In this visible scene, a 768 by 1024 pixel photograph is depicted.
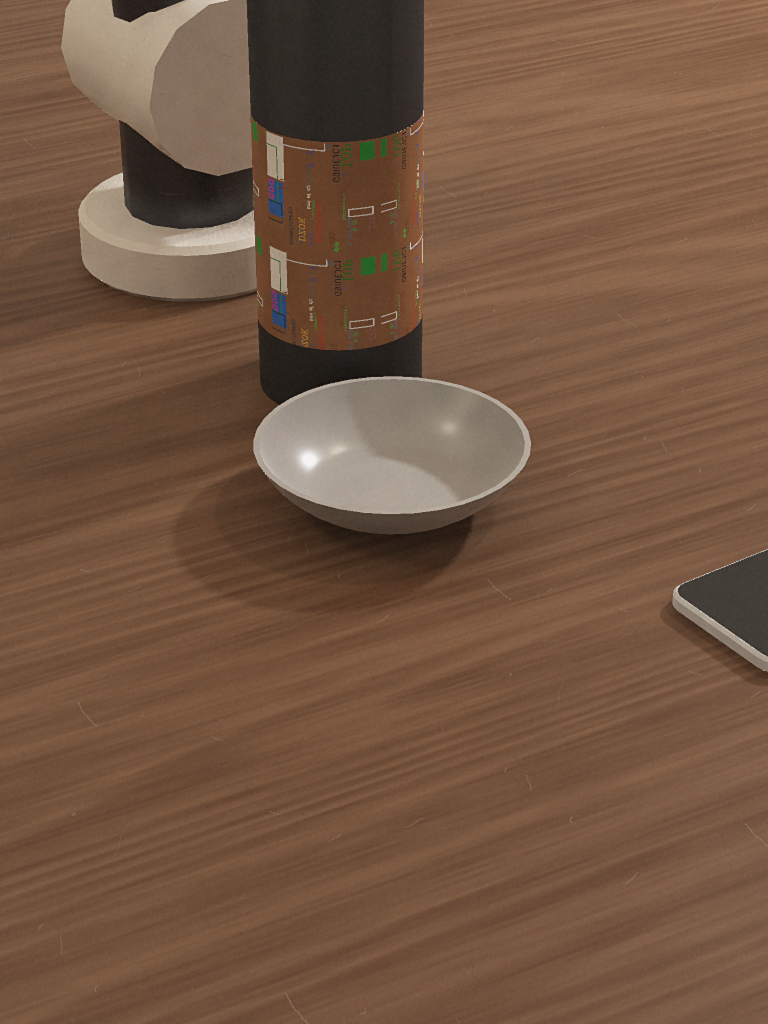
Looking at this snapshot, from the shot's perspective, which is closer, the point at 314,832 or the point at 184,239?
the point at 314,832

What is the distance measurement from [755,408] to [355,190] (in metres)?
0.247

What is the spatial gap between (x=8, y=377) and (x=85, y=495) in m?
0.137

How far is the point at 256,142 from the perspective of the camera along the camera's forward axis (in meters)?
1.165

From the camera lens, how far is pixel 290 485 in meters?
1.132

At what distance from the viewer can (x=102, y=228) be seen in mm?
1339

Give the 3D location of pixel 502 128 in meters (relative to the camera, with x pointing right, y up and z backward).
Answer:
(0.080, 0.259, -1.560)

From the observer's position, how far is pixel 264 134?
1154 mm

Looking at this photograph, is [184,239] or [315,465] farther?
[184,239]

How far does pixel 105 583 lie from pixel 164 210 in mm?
328

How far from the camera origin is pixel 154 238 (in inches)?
52.25

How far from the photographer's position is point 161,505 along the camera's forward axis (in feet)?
3.747

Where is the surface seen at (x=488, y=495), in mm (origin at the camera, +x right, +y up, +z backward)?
(49, 8, -1089)

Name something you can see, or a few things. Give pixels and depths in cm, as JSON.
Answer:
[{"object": "bowl", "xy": [392, 452], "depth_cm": 117.7}]

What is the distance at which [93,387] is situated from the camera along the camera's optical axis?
1247 mm

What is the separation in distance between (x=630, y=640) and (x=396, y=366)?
0.244m

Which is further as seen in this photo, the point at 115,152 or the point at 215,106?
the point at 115,152

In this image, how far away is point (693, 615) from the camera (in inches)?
41.28
